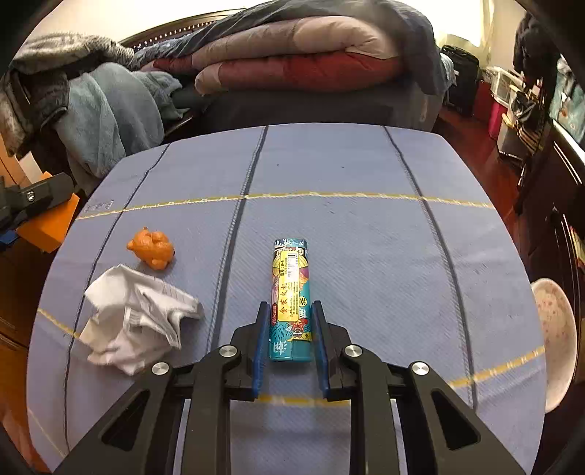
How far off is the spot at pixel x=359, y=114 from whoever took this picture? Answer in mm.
roughly 340 mm
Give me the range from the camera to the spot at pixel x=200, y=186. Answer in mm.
roughly 219 mm
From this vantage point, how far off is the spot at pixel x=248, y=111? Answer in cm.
roughly 48.4 cm
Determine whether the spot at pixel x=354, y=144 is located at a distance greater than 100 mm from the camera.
yes
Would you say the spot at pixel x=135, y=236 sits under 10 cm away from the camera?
no
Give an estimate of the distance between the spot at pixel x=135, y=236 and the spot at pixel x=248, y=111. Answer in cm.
roughly 47.4 cm
